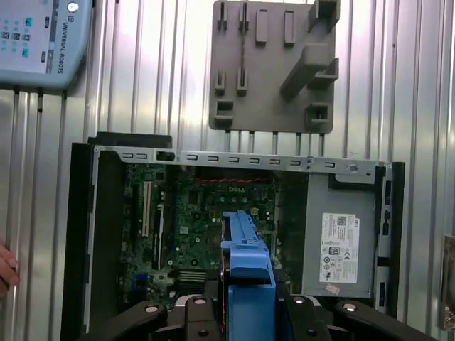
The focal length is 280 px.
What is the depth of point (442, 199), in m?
0.480
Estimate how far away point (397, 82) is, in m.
0.483
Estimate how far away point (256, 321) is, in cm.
12.5
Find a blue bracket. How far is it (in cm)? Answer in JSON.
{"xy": [252, 290], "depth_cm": 12.8}
